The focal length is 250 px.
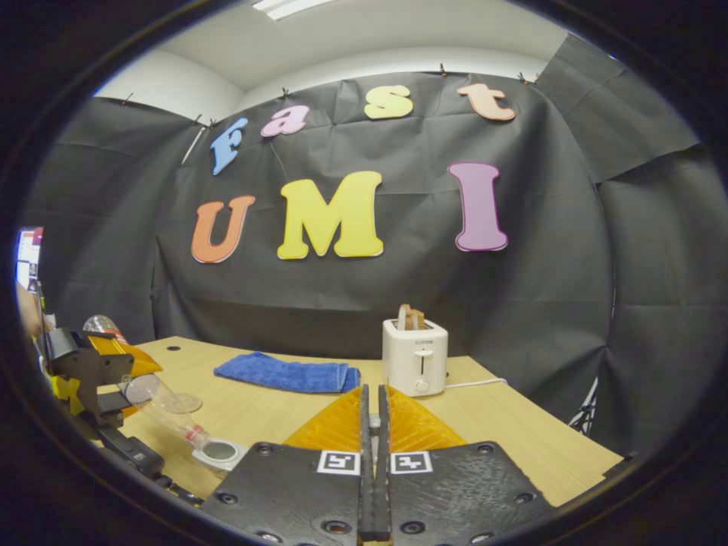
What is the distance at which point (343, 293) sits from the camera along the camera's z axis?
748mm

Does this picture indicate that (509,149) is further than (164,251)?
No

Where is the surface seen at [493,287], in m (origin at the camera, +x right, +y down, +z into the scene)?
(0.375, 0.038, 0.656)

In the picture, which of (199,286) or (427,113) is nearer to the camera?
(427,113)

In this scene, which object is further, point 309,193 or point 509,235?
point 309,193

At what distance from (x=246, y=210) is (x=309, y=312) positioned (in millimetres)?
496

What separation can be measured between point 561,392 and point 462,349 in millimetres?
395

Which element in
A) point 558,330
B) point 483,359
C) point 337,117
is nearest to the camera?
point 558,330

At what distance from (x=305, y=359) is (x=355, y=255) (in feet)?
1.370

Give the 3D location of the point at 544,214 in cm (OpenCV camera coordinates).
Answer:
(52.7, -21.0, 58.0)

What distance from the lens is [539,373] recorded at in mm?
558

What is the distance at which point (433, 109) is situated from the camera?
708mm

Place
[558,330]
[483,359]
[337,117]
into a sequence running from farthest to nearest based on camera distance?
[337,117], [483,359], [558,330]

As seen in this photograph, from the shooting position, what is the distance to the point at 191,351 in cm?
69.0

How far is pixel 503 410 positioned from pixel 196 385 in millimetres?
678

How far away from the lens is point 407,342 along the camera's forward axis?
460 mm

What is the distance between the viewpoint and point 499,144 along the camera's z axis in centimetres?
62.3

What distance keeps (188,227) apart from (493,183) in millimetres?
1133

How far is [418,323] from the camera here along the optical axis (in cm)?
54.4

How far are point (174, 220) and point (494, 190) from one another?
122.0cm

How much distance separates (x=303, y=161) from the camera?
31.82 inches

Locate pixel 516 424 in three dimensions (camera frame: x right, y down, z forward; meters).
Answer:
(0.262, 0.284, 0.288)

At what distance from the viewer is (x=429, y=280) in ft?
2.288
